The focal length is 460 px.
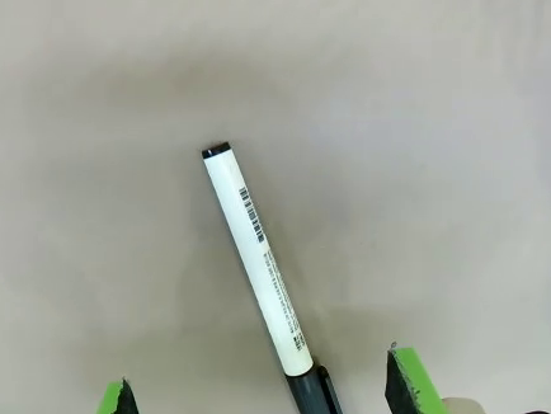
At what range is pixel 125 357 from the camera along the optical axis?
17.1 cm

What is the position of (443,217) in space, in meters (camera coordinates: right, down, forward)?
(0.063, 0.004, 0.165)

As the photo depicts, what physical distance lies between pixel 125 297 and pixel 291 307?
6.3cm

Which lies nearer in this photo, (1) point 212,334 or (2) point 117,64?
(2) point 117,64

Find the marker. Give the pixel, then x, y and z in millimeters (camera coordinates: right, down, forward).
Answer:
[260,283], at (-5, 28, 164)

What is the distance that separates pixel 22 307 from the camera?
6.42 inches

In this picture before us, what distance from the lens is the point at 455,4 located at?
14.7cm

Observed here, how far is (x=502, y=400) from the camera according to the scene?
0.189 metres

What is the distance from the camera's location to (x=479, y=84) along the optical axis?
15.5 centimetres

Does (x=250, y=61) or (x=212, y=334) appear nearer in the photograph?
(x=250, y=61)

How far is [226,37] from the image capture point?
14.6 centimetres

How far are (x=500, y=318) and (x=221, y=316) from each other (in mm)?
118

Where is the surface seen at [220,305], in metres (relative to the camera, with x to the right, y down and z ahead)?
(-0.020, 0.037, 0.167)

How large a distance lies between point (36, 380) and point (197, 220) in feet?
0.344

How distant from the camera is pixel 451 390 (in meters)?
0.185

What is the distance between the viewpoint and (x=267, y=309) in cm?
16.6

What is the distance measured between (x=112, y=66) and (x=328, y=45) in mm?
73
